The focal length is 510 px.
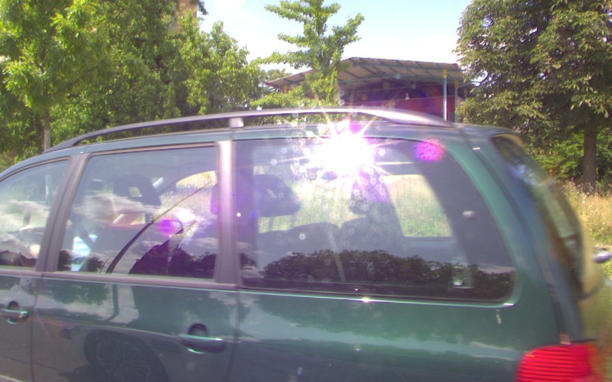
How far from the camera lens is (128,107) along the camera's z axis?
18.4 m

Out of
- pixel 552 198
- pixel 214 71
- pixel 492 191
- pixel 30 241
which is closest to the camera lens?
pixel 492 191

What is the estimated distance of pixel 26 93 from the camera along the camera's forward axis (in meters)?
6.79

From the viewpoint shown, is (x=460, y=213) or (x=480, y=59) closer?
(x=460, y=213)

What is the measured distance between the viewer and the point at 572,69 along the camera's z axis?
12932 mm

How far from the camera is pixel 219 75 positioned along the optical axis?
18.9 meters

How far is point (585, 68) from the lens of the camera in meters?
12.7

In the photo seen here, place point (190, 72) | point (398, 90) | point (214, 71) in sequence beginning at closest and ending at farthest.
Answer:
1. point (214, 71)
2. point (190, 72)
3. point (398, 90)

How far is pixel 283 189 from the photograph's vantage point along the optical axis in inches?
79.0

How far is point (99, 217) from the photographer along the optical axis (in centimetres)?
261

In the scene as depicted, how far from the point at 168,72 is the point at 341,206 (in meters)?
22.3

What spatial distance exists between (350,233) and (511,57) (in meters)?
13.4

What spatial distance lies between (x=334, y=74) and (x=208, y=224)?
13.5 m

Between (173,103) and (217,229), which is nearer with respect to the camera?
(217,229)

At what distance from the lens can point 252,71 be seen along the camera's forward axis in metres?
17.5

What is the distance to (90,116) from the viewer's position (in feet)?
63.4

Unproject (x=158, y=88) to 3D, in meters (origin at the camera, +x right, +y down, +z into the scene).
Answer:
(-5.56, -3.69, 18.85)

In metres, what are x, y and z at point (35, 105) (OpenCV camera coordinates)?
(-3.87, -1.17, 7.07)

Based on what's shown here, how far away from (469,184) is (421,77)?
47798 mm

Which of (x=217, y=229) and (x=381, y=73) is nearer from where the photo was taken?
(x=217, y=229)

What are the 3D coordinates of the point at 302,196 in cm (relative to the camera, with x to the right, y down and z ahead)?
(-2, 2, 205)

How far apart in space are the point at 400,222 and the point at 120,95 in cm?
1758

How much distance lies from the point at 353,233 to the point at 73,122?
18923 millimetres
